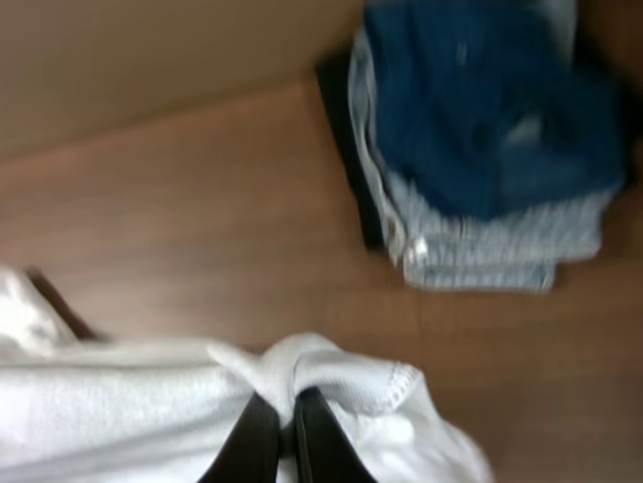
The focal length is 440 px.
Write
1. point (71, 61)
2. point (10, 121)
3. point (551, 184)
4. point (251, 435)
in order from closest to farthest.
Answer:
1. point (251, 435)
2. point (551, 184)
3. point (71, 61)
4. point (10, 121)

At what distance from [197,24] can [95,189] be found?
10.90 inches

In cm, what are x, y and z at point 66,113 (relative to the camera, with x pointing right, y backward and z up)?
(-34.1, -55.6, 17.1)

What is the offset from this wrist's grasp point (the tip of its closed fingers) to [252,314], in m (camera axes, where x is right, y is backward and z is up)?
(-0.071, -0.388, -0.047)

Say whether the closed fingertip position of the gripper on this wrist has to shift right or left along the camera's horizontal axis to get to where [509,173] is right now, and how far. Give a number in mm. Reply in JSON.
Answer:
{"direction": "right", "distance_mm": 162}

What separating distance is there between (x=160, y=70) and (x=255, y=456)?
53.8 centimetres

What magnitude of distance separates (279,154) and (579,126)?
0.31 metres

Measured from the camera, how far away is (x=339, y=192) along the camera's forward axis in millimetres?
501

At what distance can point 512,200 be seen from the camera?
37.7 centimetres

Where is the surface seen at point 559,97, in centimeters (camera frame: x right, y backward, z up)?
(20.3, -38.2, 12.4)

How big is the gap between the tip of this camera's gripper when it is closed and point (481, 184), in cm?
32.0

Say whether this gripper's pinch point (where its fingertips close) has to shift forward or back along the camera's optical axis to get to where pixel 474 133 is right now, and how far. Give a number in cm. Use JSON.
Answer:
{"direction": "forward", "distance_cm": 27.4}

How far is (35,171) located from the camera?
2.031ft

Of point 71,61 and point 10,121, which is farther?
point 10,121

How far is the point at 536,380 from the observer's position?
0.41 m

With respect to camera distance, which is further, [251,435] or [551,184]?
[551,184]

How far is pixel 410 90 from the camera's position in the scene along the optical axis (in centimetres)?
39.4

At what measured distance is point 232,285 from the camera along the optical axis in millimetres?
498

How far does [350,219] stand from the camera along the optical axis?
0.49 m

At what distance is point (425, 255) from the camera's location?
0.39 meters

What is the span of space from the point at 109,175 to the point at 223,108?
0.608 feet

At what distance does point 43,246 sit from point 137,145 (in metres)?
0.19

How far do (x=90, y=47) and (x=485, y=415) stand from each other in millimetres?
547

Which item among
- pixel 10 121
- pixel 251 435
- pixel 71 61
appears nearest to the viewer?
pixel 251 435

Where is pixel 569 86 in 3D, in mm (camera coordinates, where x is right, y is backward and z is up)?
(216, -389, 135)

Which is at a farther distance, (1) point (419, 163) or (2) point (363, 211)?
(2) point (363, 211)

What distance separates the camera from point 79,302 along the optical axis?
537mm
